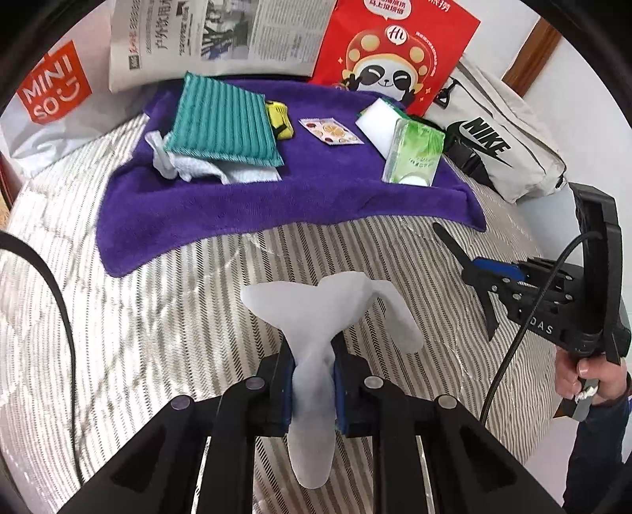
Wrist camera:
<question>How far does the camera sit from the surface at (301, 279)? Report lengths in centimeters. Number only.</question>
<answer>17.2</answer>
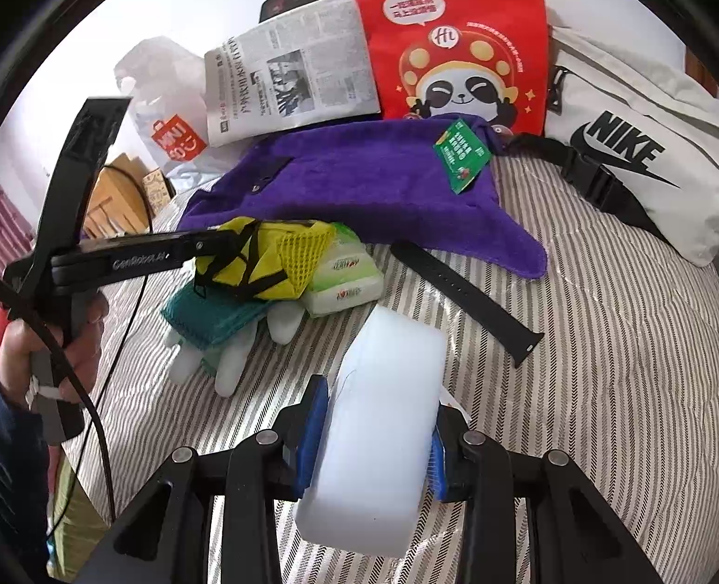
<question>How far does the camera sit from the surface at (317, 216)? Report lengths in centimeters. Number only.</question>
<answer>23.7</answer>
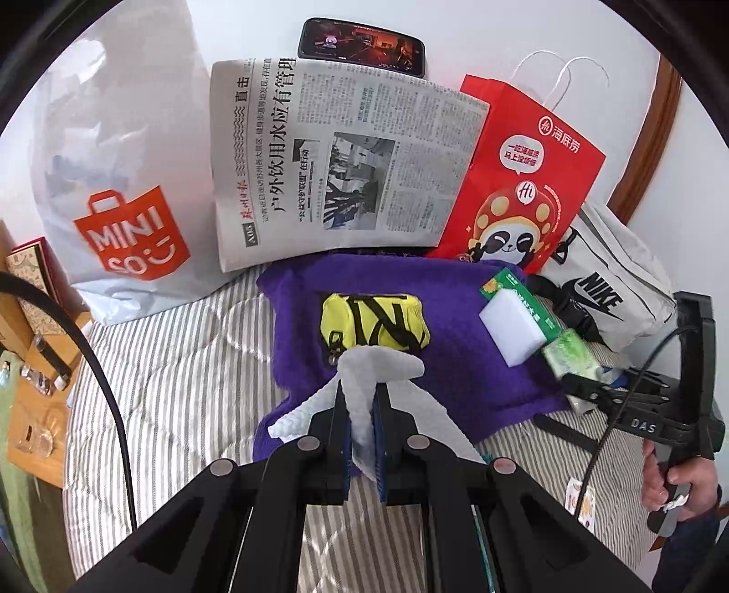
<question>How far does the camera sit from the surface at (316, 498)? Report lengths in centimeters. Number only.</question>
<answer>6.4</answer>
